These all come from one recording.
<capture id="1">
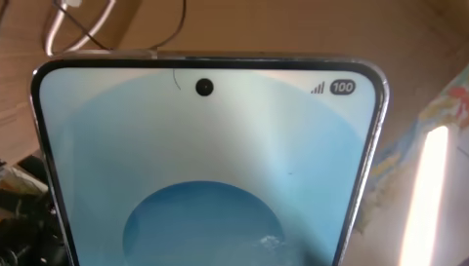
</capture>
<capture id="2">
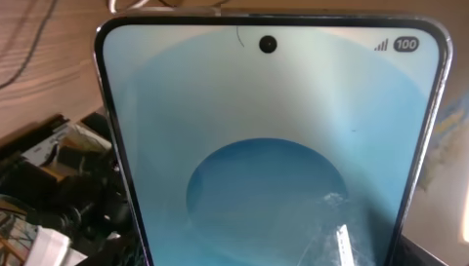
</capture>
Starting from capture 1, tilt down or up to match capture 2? Down
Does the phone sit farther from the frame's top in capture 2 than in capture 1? No
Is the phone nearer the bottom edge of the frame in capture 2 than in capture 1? No
